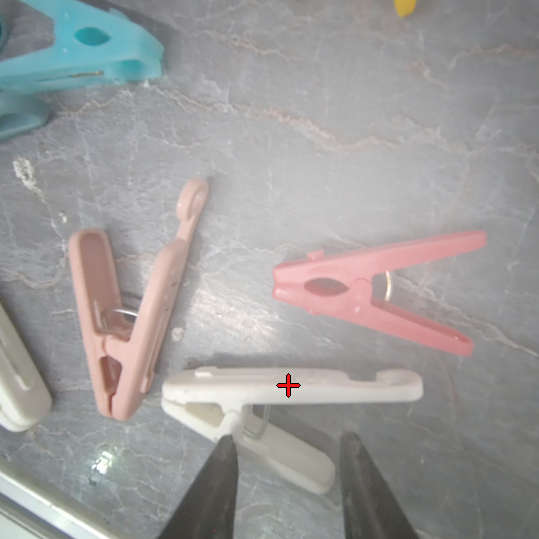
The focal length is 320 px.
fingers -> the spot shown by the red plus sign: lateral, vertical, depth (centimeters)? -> 0.1cm to the right / 1.8cm up / 0.9cm forward
